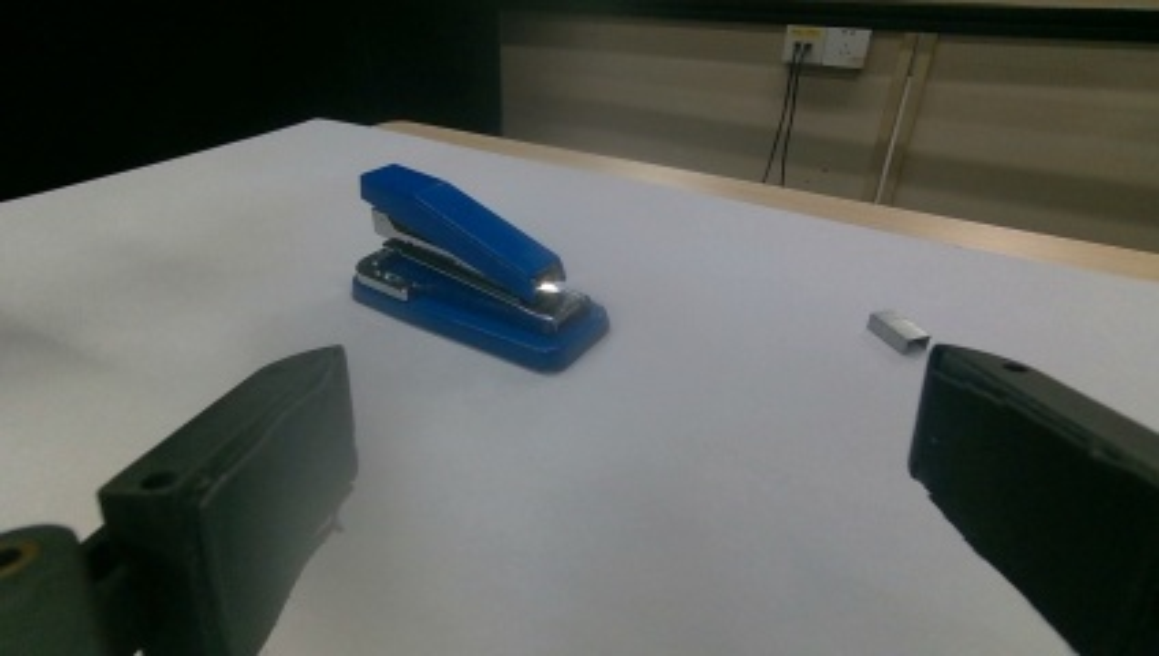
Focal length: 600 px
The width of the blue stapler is 6.0 cm.
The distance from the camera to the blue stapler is 27.5 cm.
